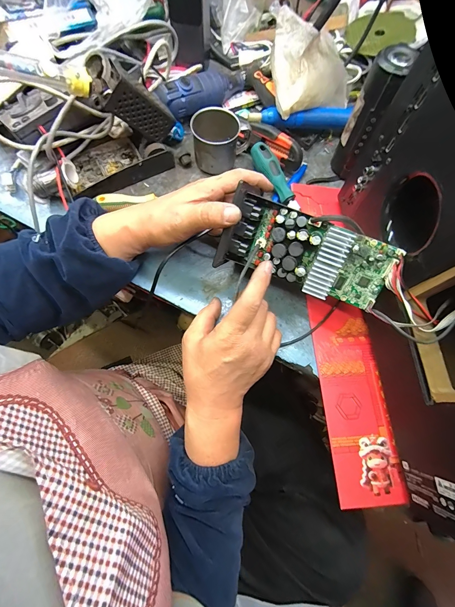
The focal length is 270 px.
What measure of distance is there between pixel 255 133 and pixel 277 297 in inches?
9.99

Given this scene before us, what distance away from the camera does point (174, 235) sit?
0.291 m

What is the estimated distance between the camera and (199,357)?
0.955ft

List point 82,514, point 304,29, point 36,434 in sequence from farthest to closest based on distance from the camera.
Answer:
point 304,29, point 36,434, point 82,514

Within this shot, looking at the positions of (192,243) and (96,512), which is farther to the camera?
(192,243)

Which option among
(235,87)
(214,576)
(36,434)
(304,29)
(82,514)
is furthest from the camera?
(235,87)

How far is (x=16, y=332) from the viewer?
345 millimetres

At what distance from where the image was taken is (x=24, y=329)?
13.73 inches

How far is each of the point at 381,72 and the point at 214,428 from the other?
44.3 centimetres

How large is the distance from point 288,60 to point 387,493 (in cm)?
55.2

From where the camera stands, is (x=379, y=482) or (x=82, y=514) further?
(x=379, y=482)

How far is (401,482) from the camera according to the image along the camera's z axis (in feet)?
0.990

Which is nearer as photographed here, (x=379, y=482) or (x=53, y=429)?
(x=53, y=429)

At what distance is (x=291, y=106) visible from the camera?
1.269 ft

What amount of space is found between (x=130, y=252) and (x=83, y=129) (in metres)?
0.213

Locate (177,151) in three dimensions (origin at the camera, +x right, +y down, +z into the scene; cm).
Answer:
(-8.2, -24.7, 44.6)

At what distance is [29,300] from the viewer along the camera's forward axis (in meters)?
0.327

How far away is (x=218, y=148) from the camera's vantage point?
39.1 centimetres

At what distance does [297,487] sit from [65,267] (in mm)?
432

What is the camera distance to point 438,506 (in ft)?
0.808

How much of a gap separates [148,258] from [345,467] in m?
0.356

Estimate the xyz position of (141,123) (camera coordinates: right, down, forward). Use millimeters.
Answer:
(-114, -239, 365)

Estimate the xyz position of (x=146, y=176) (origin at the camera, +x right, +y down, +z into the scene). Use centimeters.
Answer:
(-12.4, -19.4, 42.0)
